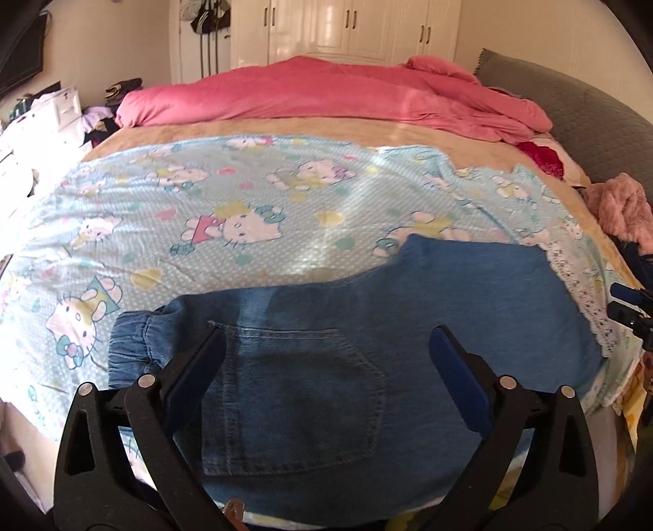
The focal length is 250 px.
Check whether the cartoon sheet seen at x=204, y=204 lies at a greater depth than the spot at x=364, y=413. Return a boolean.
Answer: True
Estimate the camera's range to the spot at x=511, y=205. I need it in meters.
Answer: 0.379 m.
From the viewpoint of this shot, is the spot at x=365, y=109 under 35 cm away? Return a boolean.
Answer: False
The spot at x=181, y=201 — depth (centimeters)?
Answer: 30.2 cm.
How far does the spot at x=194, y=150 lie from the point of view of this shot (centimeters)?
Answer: 42.5 cm.
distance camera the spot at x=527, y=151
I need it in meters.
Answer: 0.789 m.
